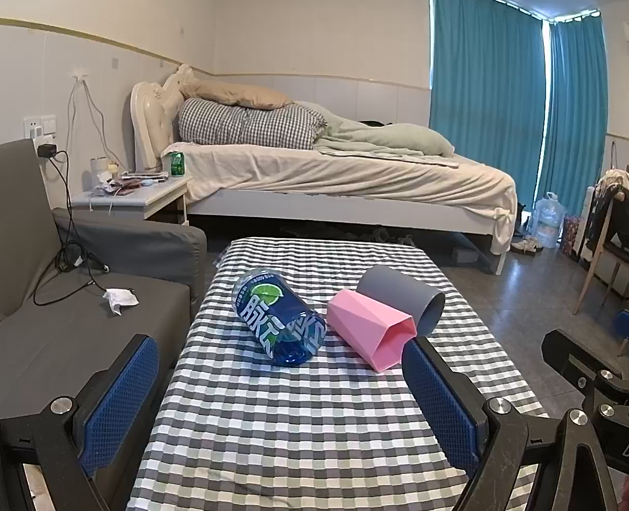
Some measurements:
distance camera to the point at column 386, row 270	40.7 cm
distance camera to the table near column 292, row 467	21.5 cm
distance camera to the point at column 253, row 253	58.0 cm
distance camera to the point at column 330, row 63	263.8 cm
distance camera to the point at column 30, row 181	67.1 cm
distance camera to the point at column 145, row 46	137.5 cm
